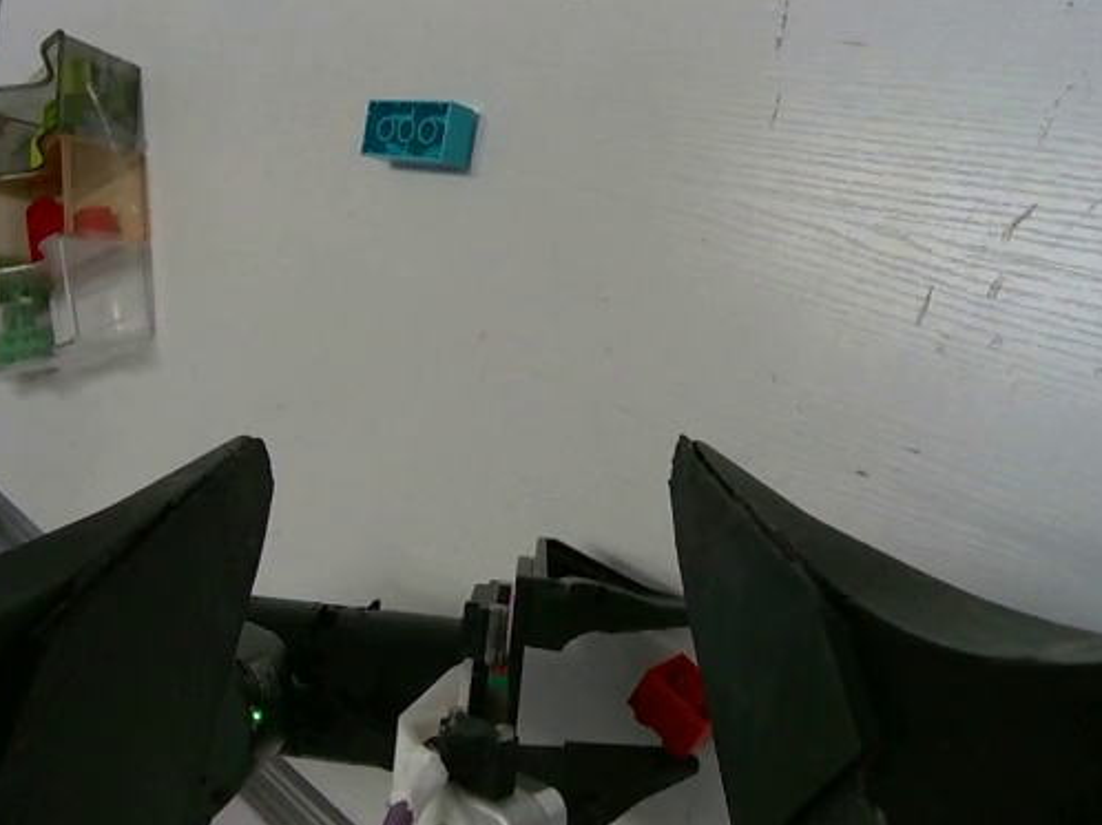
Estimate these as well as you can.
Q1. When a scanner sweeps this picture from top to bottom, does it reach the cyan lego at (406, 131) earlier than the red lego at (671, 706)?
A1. yes

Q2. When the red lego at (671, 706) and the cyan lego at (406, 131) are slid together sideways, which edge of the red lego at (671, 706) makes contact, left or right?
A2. left

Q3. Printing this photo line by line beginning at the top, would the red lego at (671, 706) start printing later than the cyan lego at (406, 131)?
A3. yes

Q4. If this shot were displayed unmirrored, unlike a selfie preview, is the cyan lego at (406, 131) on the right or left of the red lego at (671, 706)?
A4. left

